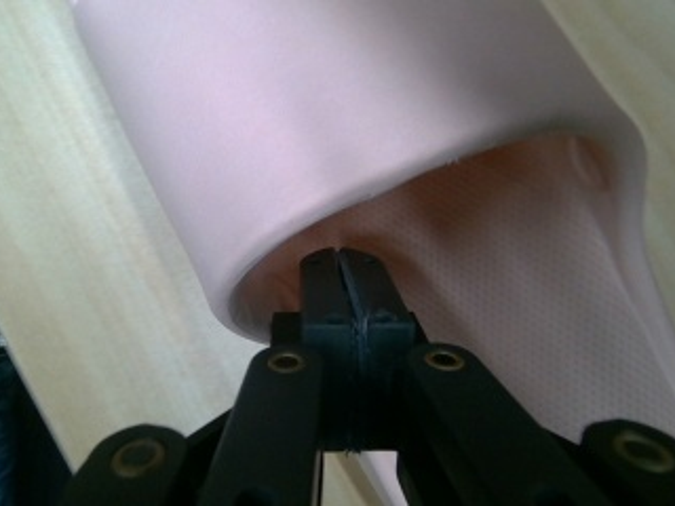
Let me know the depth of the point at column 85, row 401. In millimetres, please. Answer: About 151 mm from the camera.
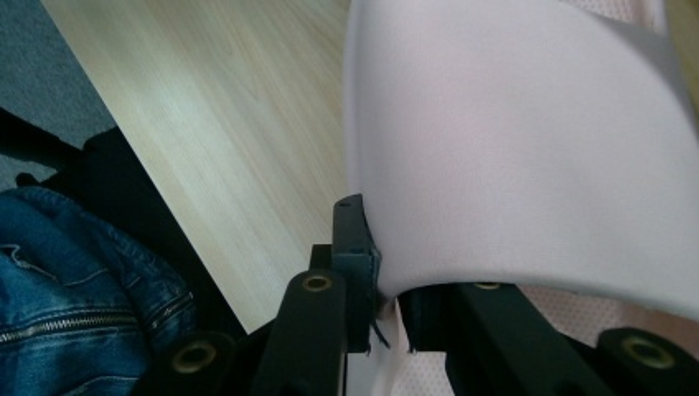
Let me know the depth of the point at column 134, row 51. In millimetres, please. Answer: About 338 mm from the camera.
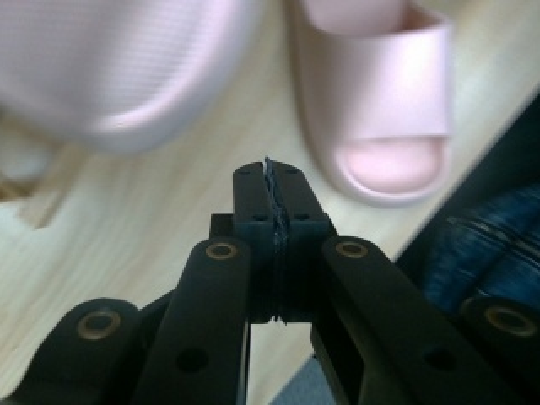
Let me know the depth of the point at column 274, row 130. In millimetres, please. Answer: About 319 mm from the camera.
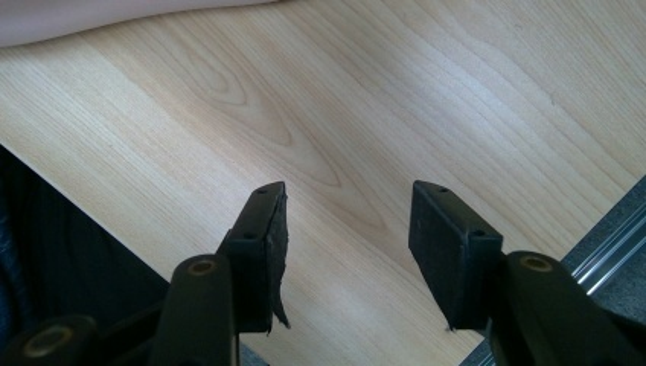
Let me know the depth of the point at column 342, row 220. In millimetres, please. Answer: About 207 mm from the camera.
